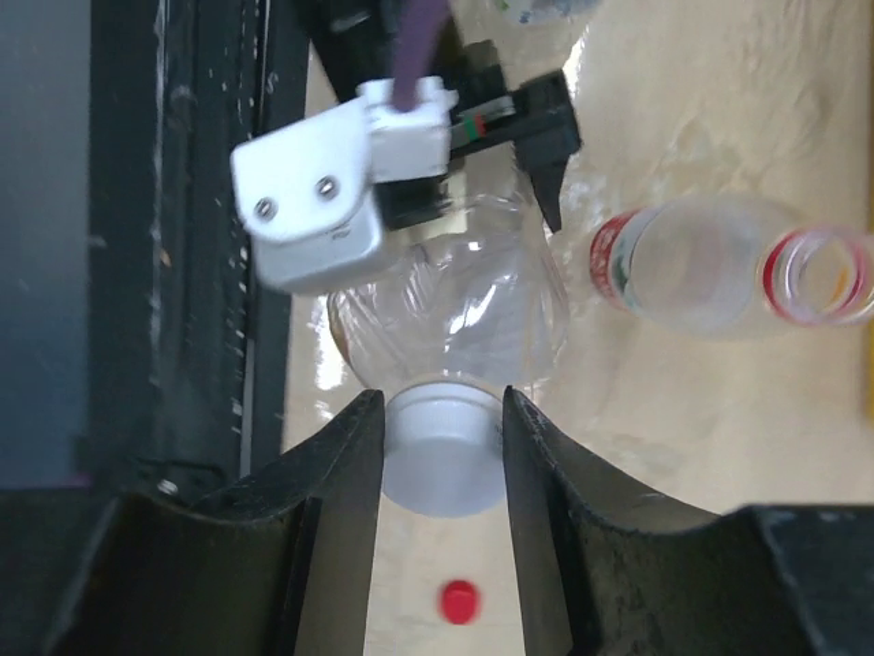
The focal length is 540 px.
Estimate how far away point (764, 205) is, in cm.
19.2
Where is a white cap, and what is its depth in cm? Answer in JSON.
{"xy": [440, 468], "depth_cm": 15.9}
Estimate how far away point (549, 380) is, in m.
0.389
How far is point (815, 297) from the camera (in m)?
0.160
